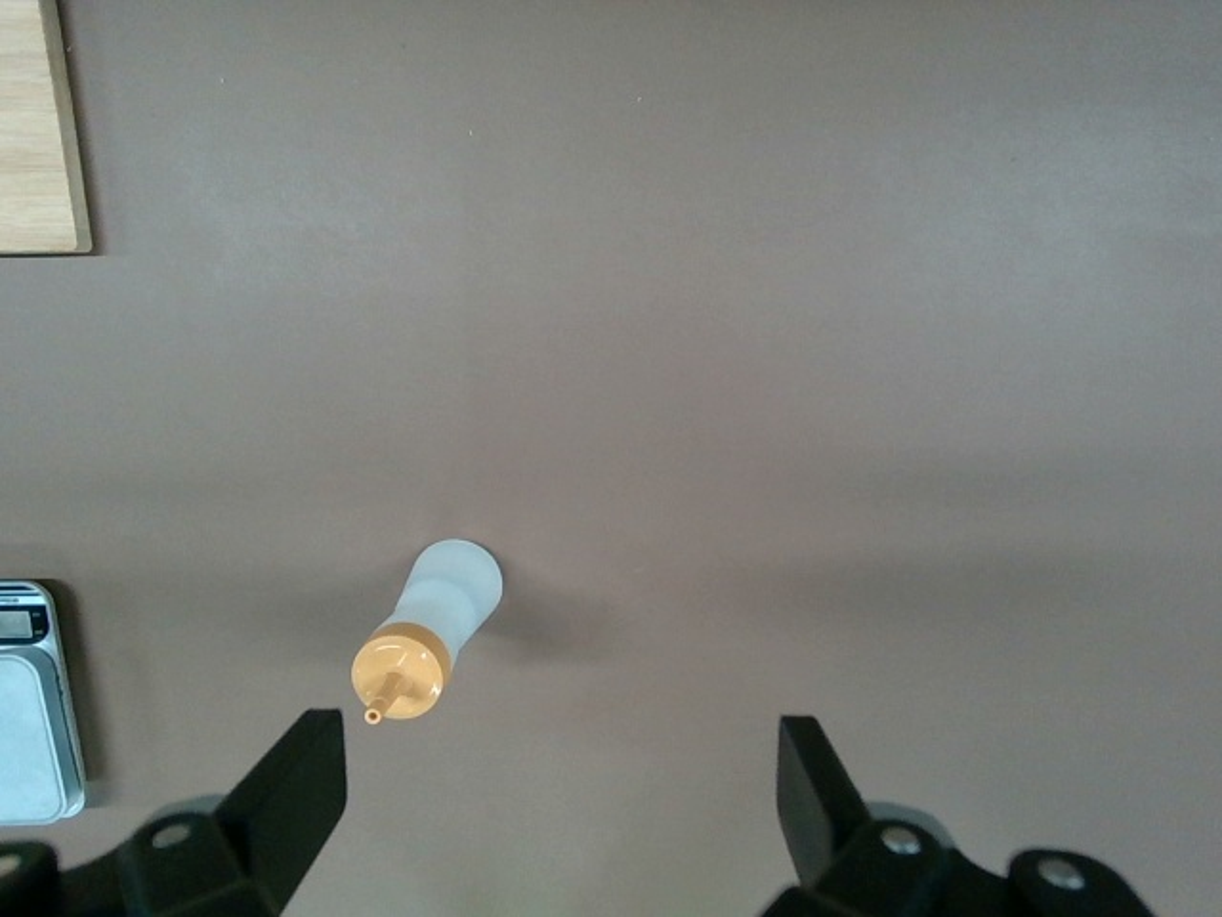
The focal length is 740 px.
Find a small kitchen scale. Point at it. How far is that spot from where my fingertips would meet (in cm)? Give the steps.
Where the fingertips would meet: pixel (566, 730), depth ≈ 16.4 cm
Small kitchen scale: pixel (41, 744), depth ≈ 57.2 cm
Forward = object depth - fingertip depth = 57.2 - 16.4 = 40.8 cm
Right of the fingertips ≈ -43.8 cm
Down from the fingertips ≈ 16.1 cm
Distance = √(forward² + right² + down²) = √(40.8² + (-43.8)² + 16.1²) = 62.0 cm
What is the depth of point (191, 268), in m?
0.534
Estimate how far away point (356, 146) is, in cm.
51.5
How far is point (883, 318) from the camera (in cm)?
53.2
